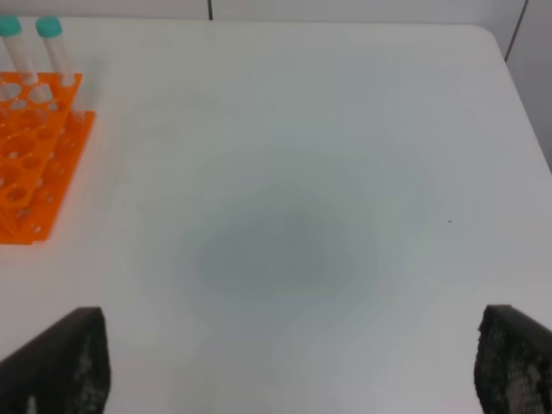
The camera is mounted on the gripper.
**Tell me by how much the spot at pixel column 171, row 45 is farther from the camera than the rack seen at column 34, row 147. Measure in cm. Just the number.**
17.9

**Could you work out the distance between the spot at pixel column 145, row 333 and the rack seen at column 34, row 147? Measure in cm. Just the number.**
19.0

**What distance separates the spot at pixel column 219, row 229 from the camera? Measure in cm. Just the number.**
43.2

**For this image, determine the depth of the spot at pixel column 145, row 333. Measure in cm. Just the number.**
36.7

